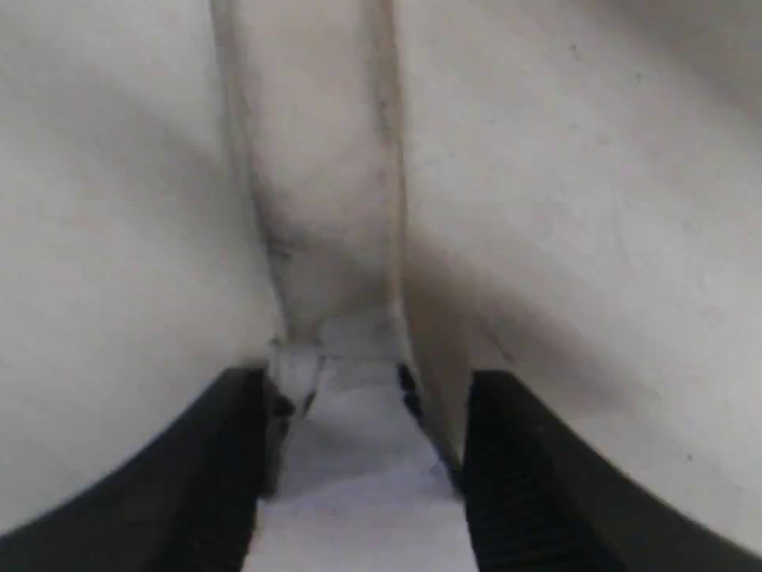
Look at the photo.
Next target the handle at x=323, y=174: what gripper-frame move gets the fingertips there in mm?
left: 7 mm, up: 44 mm, back: 0 mm
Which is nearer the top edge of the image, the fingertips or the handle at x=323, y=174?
the handle at x=323, y=174
